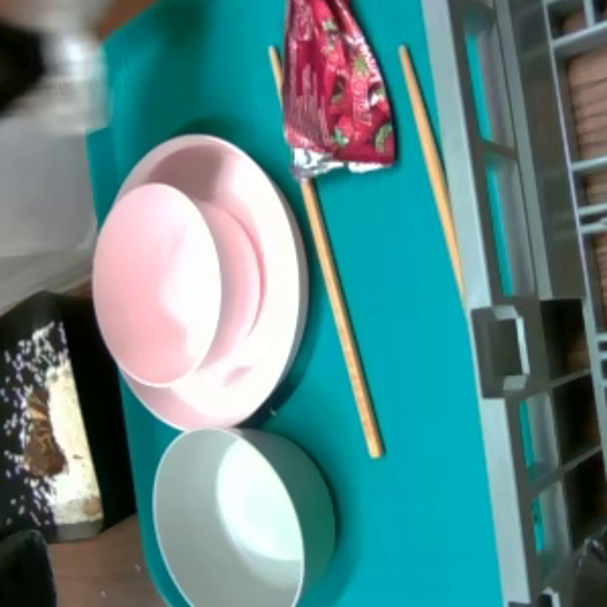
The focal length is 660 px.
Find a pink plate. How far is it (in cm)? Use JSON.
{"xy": [157, 273], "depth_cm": 43.7}
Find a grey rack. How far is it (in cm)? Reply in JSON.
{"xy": [530, 220], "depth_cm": 24.1}
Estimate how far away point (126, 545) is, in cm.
51.7
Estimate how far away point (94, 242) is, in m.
0.487
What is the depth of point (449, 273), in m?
0.325
